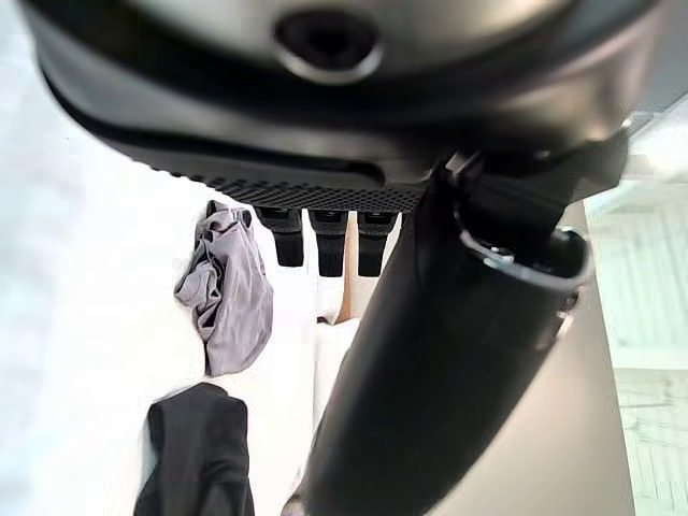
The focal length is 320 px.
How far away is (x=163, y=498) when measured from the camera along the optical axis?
28.5cm

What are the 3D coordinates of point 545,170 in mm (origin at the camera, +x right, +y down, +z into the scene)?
(34, -18, 60)

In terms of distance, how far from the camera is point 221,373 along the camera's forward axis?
1.396 ft

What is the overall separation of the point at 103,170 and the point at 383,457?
0.316 m

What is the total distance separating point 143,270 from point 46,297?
0.067 m

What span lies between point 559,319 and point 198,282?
376 mm

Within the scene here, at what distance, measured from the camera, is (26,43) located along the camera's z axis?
262 millimetres

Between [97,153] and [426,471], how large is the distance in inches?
13.12

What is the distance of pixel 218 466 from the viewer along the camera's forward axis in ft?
1.141

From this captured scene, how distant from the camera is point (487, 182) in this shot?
2.44 inches

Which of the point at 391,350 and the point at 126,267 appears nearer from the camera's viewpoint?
the point at 391,350

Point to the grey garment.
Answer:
(228, 300)

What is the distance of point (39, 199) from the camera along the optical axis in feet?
0.802

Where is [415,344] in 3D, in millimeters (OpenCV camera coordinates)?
(12, 15, 68)

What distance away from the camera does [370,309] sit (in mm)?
79

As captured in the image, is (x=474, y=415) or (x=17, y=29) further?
(x=17, y=29)

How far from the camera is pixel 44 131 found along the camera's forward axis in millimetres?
255
